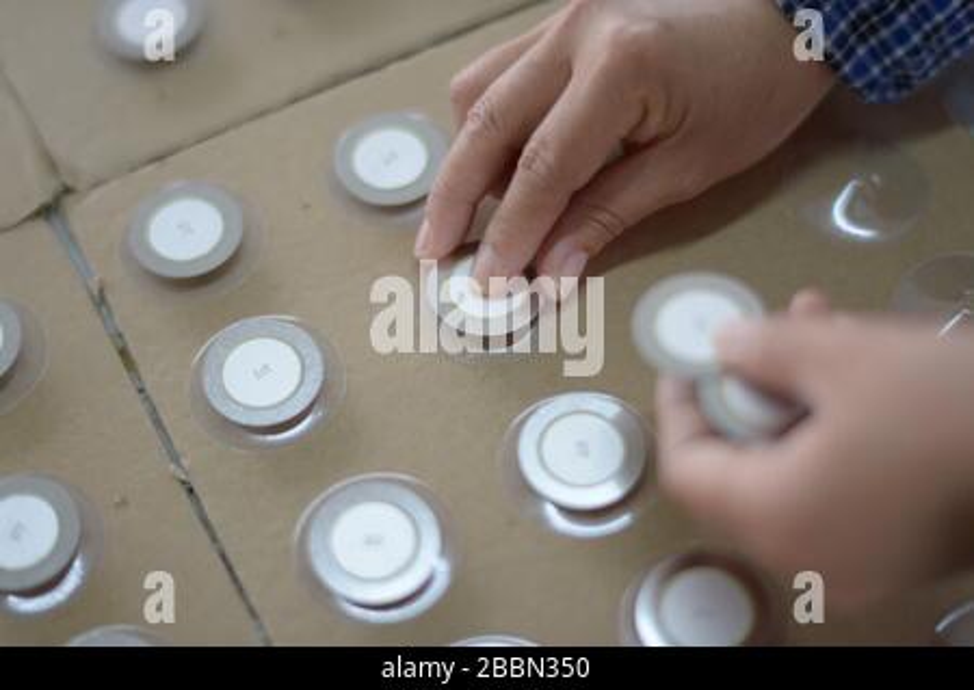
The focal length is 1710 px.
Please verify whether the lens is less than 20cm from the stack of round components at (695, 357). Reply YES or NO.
NO
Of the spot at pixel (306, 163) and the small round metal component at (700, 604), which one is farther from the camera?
spot at pixel (306, 163)
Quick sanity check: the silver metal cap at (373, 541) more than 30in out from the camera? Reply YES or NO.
NO
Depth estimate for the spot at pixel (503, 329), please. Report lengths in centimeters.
55.4
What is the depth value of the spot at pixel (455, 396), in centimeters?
54.9
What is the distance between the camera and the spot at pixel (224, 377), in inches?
21.7
